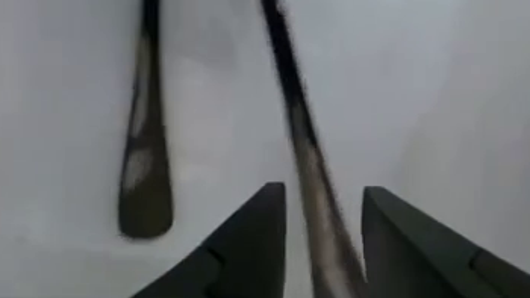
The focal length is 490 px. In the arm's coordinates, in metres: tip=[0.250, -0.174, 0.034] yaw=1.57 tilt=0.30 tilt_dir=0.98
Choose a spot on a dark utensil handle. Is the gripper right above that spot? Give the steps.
Dark utensil handle: pixel (147, 185)
Where the gripper would land: (281, 116)
Error right in the picture ≈ -0.041 m
Error up in the picture ≈ -0.019 m
Picture right, in the arm's axes = (cos(yaw), sin(yaw)) = (cos(1.57), sin(1.57)) = (0.001, 1.000)
Picture up, in the arm's axes = (-sin(yaw), cos(yaw)) = (-1.000, 0.001)
Move = error right × picture right + error up × picture up = -0.041 × (0.001, 1.000) + (-0.019) × (-1.000, 0.001) = (0.019, -0.041) m
New position = tip + move = (0.250, -0.174) + (0.019, -0.041) = (0.269, -0.215) m
Distance to move = √(0.019² + (-0.041)²) = 0.045 m
Lined up (within 0.02 m)? 0.045 ≥ 0.02, so no
